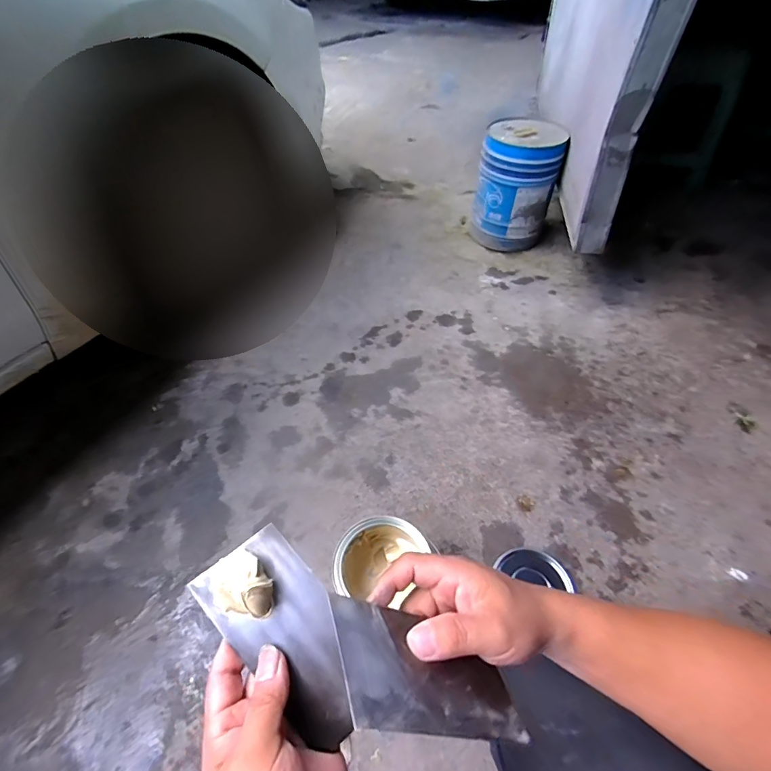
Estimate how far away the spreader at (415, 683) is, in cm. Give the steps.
Opposite edges: (330, 596), (528, 742)
Physical size ≈ 15.7 cm
Size in pixels = √((528 − 330)² + (742 − 596)²) = 246 px
Focal length ≈ 400 px
Distance = focal length × physical size / size in pixels = 400 × 15.7 / 246 = 25.5 cm
